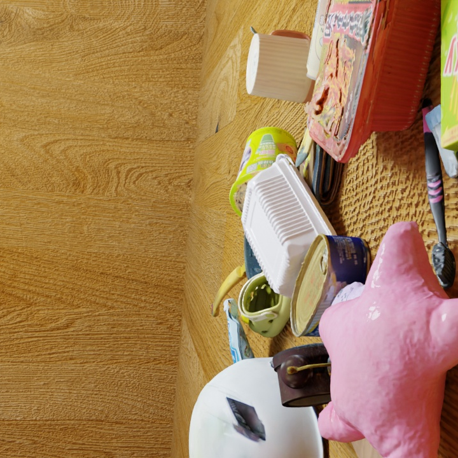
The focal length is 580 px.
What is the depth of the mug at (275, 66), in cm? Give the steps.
Edge pixels: (280, 30), (280, 100)
True size parallel to the image plane: about 9.3 cm
Size in the image = 100 - 30 = 70 px
Depth = focal length * true size / size in the image = 580 * 9.3 / 70 = 77.1 cm
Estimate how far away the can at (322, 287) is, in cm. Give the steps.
Edge pixels: (347, 236), (309, 336)
True size parallel to the image plane: about 11.9 cm
Size in the image = sqrt((347 - 309)^2 + (336 - 236)^2) = 107 px
Depth = focal length * true size / size in the image = 580 * 11.9 / 107 = 64.5 cm
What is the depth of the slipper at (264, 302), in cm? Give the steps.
Edge pixels: (242, 287), (285, 326)
True size parallel to the image plane: about 8.9 cm
Size in the image = sqrt((285 - 242)^2 + (326 - 287)^2) = 58 px
Depth = focal length * true size / size in the image = 580 * 8.9 / 58 = 89.0 cm
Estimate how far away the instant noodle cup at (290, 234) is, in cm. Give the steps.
Edge pixels: (280, 155), (290, 297)
True size parallel to the image plane: about 18.3 cm
Size in the image = sqrt((290 - 280)^2 + (297 - 155)^2) = 142 px
Depth = focal length * true size / size in the image = 580 * 18.3 / 142 = 74.7 cm
